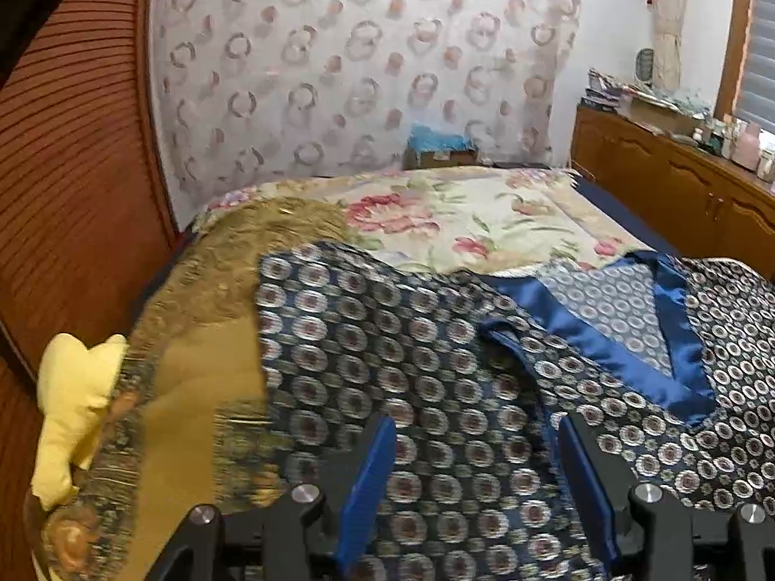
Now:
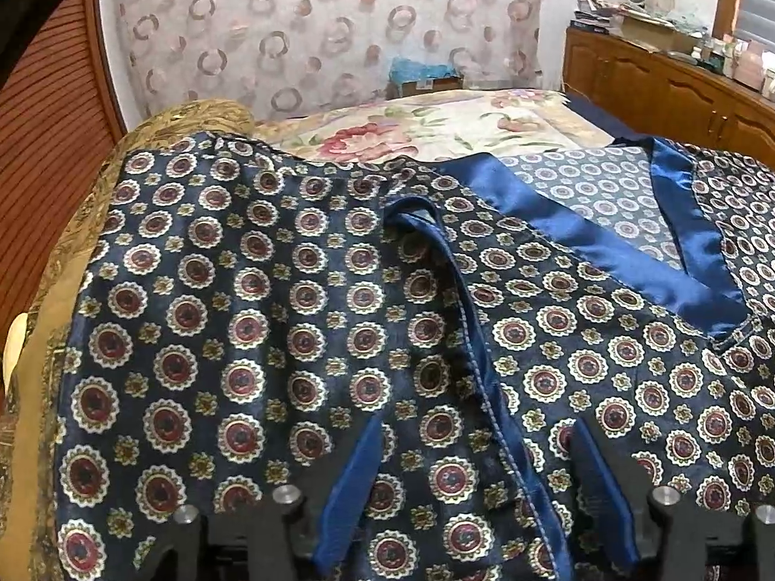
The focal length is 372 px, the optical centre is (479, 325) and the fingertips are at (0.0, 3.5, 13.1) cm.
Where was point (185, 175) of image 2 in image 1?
[321, 285]
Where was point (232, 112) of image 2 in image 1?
[336, 219]
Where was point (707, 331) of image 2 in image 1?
[686, 421]
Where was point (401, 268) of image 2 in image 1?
[491, 372]
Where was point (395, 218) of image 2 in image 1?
[488, 334]
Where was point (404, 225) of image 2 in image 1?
[494, 341]
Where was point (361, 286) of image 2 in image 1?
[465, 382]
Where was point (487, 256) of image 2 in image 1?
[540, 367]
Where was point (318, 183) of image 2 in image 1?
[425, 297]
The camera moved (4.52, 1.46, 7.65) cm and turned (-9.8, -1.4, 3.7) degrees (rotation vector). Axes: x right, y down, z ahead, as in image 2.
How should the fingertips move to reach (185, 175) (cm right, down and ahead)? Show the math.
Same point in image 1: (321, 285)
Lens distortion: too large to triangulate
Depth by eye ≈ 11.8 cm
Right of the camera ≈ -13.3 cm
Down from the camera ≈ -6.8 cm
Offset = (right, down, depth) - fingertips = (-13.3, -6.8, 11.8) - (0.0, 3.5, 13.1) = (-13.3, -10.3, -1.3) cm
Is that point where the fingertips would close? no
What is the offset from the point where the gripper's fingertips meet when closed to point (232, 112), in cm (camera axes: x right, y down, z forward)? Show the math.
Same point in image 1: (336, 219)
Lens distortion: too large to triangulate
Depth by eye ≈ 16.6 cm
Right of the camera ≈ -15.6 cm
Down from the camera ≈ -13.4 cm
Offset = (right, down, depth) - fingertips = (-15.6, -13.4, 16.6) - (0.0, 3.5, 13.1) = (-15.6, -16.9, 3.5) cm
Is that point where the fingertips would close? no
